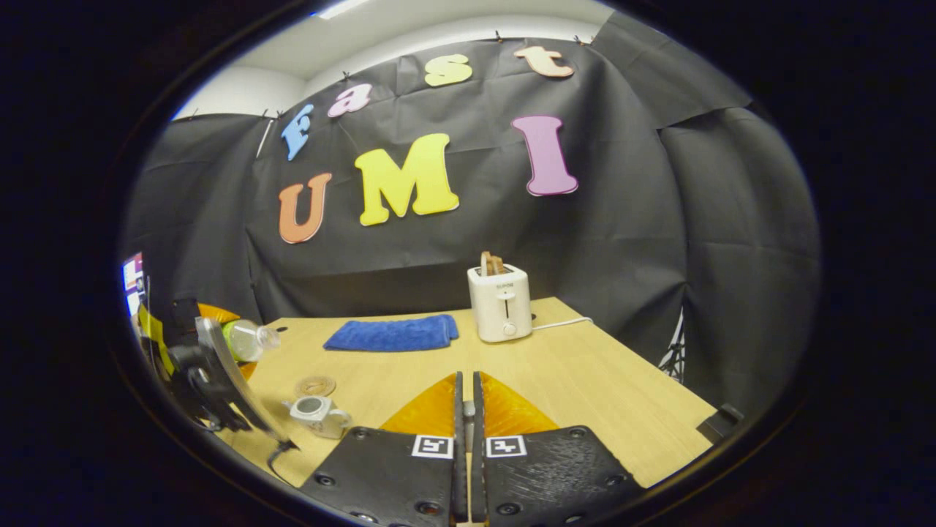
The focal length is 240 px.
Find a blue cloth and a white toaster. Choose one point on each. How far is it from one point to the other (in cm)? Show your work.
Blue cloth: at (420, 334), depth ≈ 56.7 cm
White toaster: at (499, 291), depth ≈ 47.1 cm
Difference across the image ≈ 21.0 cm
Depth difference = 56.7 - 47.1 = 9.6 cm
Distance = √(difference across the image² + depth difference²) = √(21.0² + 9.6²) = 23.1 cm
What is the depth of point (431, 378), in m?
0.39
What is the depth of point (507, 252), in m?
0.67
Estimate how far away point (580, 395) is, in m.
0.27
